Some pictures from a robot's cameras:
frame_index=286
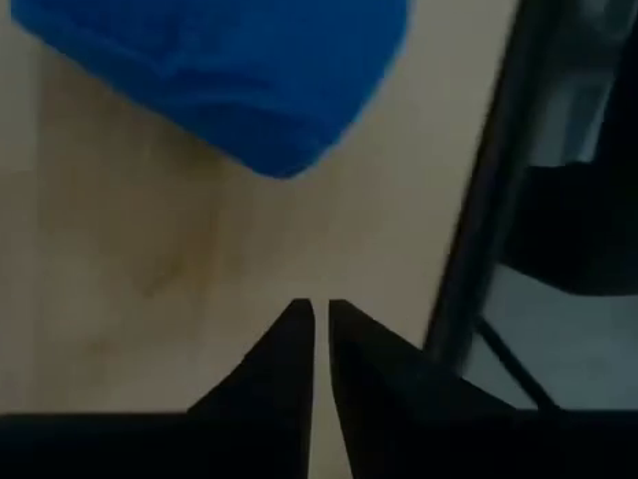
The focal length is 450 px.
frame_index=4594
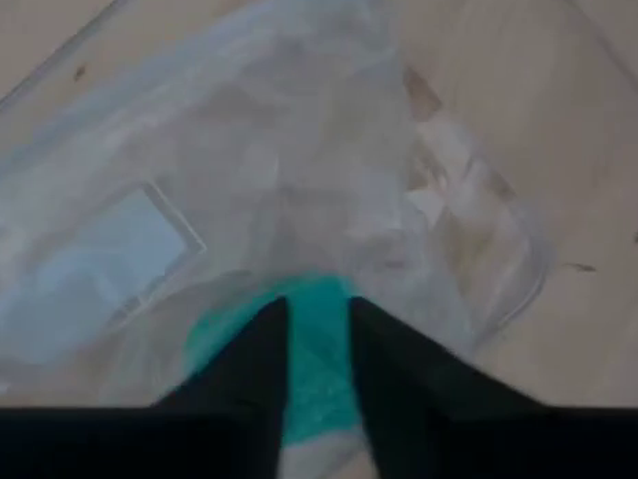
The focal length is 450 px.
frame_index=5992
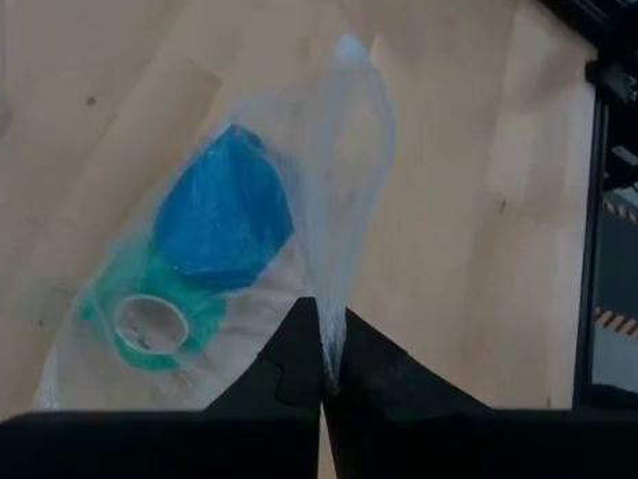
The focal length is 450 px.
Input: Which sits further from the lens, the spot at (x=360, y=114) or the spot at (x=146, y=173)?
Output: spot at (x=360, y=114)
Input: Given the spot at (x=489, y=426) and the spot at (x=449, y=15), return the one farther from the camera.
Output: spot at (x=449, y=15)
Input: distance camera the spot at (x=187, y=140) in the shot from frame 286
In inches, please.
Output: 4.2
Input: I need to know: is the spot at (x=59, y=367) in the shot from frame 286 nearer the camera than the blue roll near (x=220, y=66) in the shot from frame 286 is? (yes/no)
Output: no
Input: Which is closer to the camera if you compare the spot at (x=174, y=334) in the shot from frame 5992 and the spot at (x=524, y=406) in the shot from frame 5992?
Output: spot at (x=174, y=334) in the shot from frame 5992
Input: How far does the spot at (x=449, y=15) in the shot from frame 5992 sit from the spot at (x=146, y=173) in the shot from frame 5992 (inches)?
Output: 12.3
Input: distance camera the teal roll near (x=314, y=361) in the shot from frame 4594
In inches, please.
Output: 5.2
